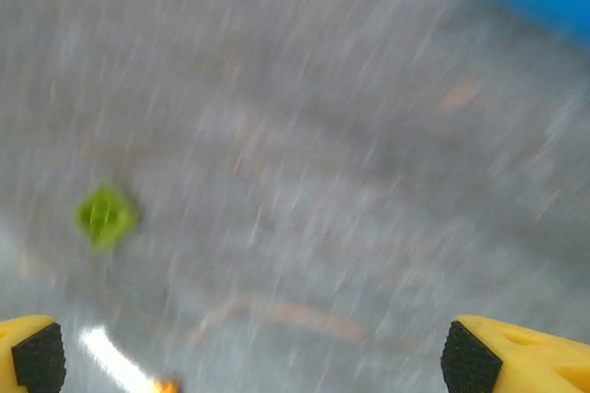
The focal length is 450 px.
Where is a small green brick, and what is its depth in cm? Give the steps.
Location: (109, 216)
Opposite edges: (87, 236), (125, 198)
Apparent size = √((125 − 87)² + (236 − 198)²) = 54 px
Physical size ≈ 3.6 cm
Distance from the camera = focal length × physical size ÷ apparent size = 450 × 3.6 ÷ 54 = 30.0 cm
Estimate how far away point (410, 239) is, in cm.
28.3
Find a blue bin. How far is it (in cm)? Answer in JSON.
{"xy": [574, 4], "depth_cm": 25.8}
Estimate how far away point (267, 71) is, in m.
0.336
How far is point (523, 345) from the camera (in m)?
0.076
